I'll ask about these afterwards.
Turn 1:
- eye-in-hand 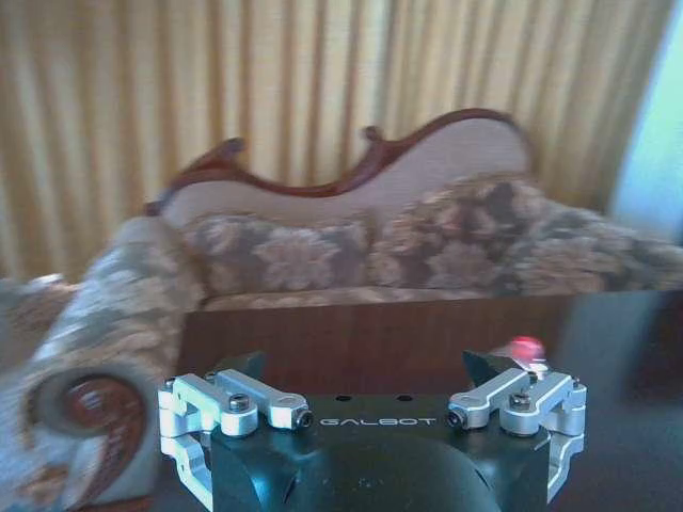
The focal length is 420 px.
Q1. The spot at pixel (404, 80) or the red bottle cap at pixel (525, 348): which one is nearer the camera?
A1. the red bottle cap at pixel (525, 348)

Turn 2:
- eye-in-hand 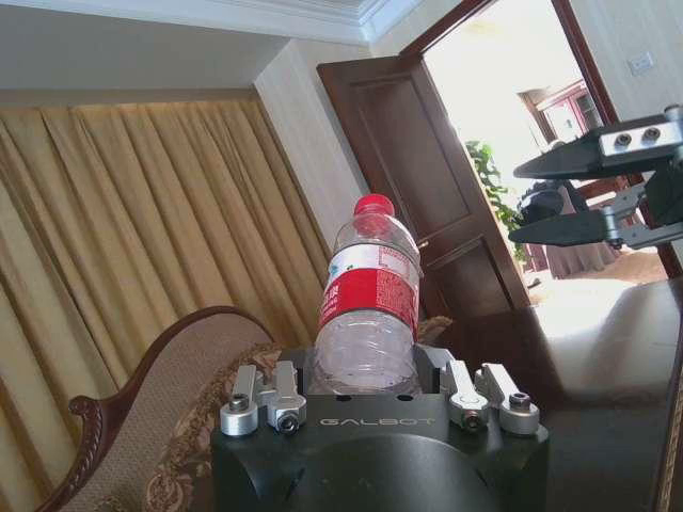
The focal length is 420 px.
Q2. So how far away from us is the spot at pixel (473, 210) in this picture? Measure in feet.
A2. approximately 8.4ft

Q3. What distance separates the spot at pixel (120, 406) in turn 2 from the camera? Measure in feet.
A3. approximately 5.0ft

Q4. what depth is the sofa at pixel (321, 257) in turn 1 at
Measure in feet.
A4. approximately 5.1ft

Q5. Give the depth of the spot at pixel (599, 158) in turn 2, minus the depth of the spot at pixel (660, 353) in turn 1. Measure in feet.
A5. -1.4ft

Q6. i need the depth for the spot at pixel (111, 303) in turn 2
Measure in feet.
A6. approximately 6.8ft

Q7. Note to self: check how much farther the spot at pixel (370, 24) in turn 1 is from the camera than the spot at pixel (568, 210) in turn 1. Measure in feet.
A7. approximately 1.0ft

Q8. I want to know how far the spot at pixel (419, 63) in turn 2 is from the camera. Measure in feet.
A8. approximately 8.4ft

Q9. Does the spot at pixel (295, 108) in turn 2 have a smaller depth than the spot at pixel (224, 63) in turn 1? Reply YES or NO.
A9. NO

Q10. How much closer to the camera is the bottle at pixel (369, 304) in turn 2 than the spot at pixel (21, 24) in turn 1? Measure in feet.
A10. 4.8ft

